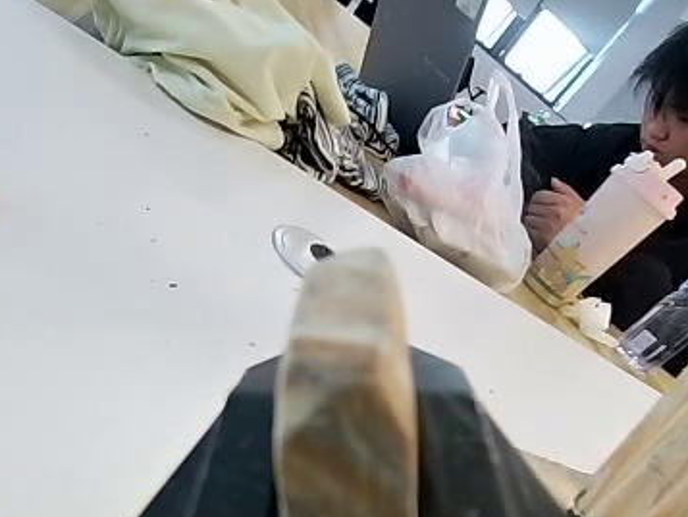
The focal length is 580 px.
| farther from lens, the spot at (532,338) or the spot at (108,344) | The spot at (532,338). |
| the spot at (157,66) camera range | 41.1 cm. |
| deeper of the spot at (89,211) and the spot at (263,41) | The spot at (263,41). |
